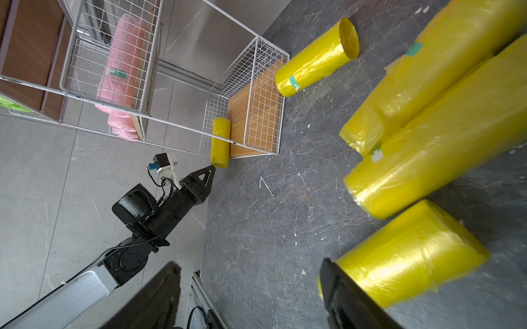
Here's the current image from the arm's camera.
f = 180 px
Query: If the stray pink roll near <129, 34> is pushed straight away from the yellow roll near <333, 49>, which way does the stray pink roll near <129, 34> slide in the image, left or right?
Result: left
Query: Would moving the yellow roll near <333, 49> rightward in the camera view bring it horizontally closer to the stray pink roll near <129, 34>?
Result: no
